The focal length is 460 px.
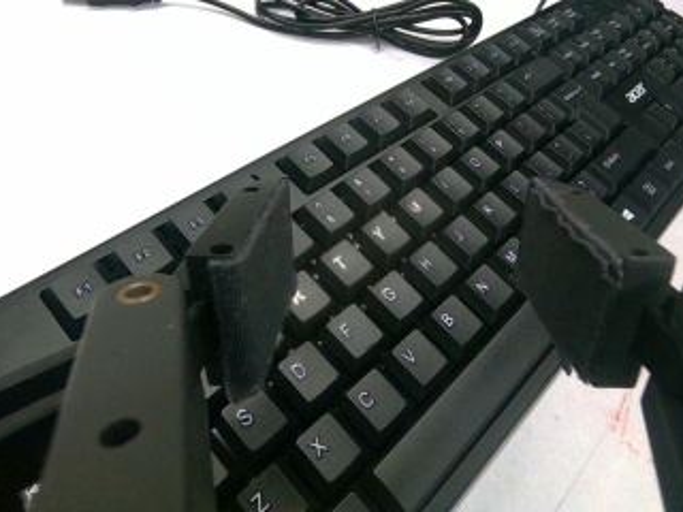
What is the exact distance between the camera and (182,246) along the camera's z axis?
0.150 meters

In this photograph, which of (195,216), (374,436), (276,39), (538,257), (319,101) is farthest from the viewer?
(276,39)

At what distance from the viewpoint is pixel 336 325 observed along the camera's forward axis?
0.141m

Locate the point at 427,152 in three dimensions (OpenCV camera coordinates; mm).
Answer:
(35, -41, 184)

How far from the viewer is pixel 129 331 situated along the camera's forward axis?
0.230 ft

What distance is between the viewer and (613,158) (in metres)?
0.202

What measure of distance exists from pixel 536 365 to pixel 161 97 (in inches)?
7.42

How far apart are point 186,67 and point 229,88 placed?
0.024 metres

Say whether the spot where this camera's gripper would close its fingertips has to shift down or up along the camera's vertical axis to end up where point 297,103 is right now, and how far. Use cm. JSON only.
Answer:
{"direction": "up", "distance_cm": 6.7}

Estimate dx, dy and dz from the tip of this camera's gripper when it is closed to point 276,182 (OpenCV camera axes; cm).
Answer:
(-2.7, -1.2, 0.0)

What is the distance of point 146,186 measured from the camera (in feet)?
0.599

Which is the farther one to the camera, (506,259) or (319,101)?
(319,101)

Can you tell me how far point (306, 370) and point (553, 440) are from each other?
0.089m

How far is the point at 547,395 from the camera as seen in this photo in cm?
15.9

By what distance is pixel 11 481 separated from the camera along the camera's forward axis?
0.219ft

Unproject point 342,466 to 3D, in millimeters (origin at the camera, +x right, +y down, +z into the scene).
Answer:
(0, 55, 122)

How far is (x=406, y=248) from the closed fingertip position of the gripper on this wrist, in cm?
5.5

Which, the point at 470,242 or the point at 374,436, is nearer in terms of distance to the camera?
the point at 374,436

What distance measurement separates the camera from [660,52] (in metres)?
0.262

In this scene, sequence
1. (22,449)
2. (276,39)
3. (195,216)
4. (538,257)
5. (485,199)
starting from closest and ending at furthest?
(22,449) < (538,257) < (195,216) < (485,199) < (276,39)

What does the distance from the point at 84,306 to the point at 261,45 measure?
16.3 cm

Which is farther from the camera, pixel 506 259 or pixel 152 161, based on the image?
pixel 152 161

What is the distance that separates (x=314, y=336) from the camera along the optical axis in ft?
0.468

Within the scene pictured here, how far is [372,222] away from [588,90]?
155 millimetres

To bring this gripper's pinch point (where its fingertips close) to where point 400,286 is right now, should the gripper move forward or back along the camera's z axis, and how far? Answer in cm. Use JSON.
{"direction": "forward", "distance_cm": 4.4}

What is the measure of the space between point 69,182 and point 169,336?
0.454 feet

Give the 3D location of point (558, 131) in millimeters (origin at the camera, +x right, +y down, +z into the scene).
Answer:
(101, -58, 209)
